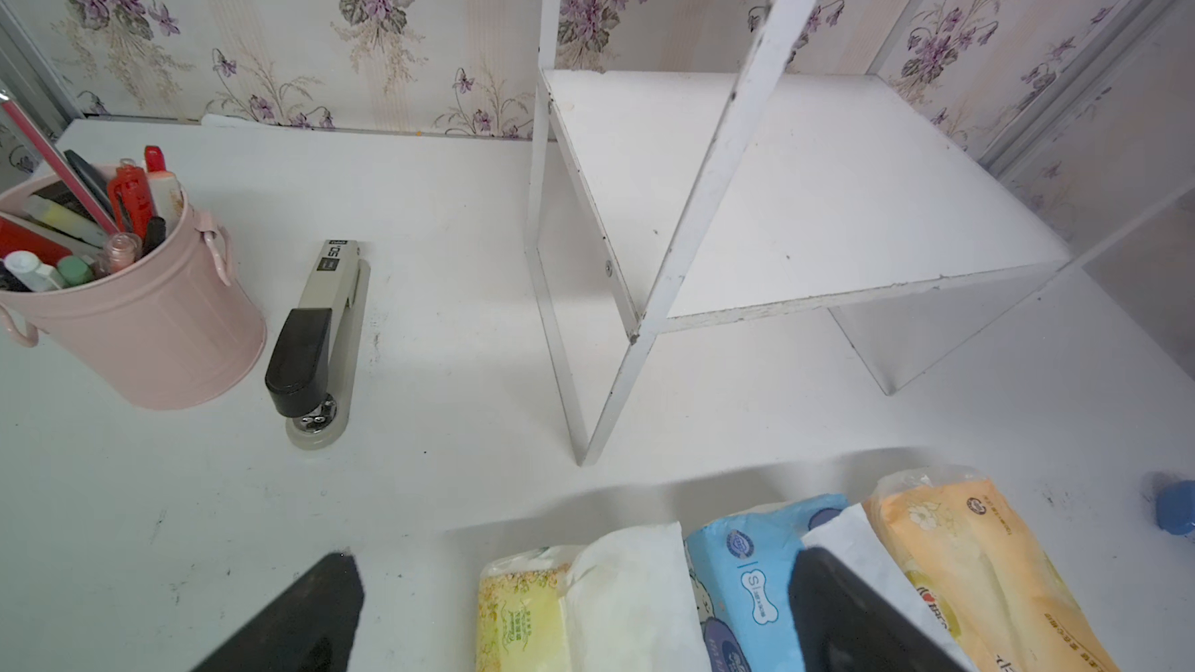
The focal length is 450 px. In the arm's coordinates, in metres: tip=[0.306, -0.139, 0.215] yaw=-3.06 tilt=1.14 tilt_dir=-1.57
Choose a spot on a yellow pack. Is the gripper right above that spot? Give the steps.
Yellow pack: pixel (968, 553)
Going straight down, the gripper lands at: (523, 640)
Gap right in the picture ≈ 0.283 m
Gap up in the picture ≈ 0.045 m
Picture right, in the arm's axes = (cos(yaw), sin(yaw)) = (cos(-3.06), sin(-3.06)) = (-0.997, -0.082)
Picture up, in the arm's axes = (-sin(yaw), cos(yaw)) = (0.082, -0.997)
Move = gap right × picture right + gap up × picture up = 0.283 × (-0.997, -0.082) + 0.045 × (0.082, -0.997) = (-0.278, -0.068) m
New position = tip + move = (0.306, -0.139) + (-0.278, -0.068) = (0.028, -0.207) m
Distance to move = √((-0.278)² + (-0.068)²) = 0.286 m
Lined up (within 0.02 m)? 0.286 ≥ 0.02, so no
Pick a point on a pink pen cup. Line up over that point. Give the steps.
Pink pen cup: pixel (165, 325)
Going straight down, the gripper lands at: (523, 640)
Gap right in the picture ≈ -0.214 m
Gap up in the picture ≈ 0.135 m
Picture right, in the arm's axes = (cos(yaw), sin(yaw)) = (cos(-3.06), sin(-3.06)) = (-0.997, -0.082)
Picture up, in the arm's axes = (-sin(yaw), cos(yaw)) = (0.082, -0.997)
Move = gap right × picture right + gap up × picture up = -0.214 × (-0.997, -0.082) + 0.135 × (0.082, -0.997) = (0.224, -0.117) m
New position = tip + move = (0.306, -0.139) + (0.224, -0.117) = (0.530, -0.256) m
Distance to move = √(0.224² + (-0.117)²) = 0.253 m
Already lined up (within 0.02 m)? 0.253 ≥ 0.02, so no
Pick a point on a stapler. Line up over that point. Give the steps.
Stapler: pixel (316, 350)
Going straight down, the gripper lands at: (523, 640)
Gap right in the picture ≈ -0.139 m
Gap up in the picture ≈ 0.139 m
Picture right, in the arm's axes = (cos(yaw), sin(yaw)) = (cos(-3.06), sin(-3.06)) = (-0.997, -0.082)
Picture up, in the arm's axes = (-sin(yaw), cos(yaw)) = (0.082, -0.997)
Move = gap right × picture right + gap up × picture up = -0.139 × (-0.997, -0.082) + 0.139 × (0.082, -0.997) = (0.150, -0.127) m
New position = tip + move = (0.306, -0.139) + (0.150, -0.127) = (0.456, -0.266) m
Distance to move = √(0.150² + (-0.127)²) = 0.197 m
Already lined up (within 0.02 m)? 0.197 ≥ 0.02, so no
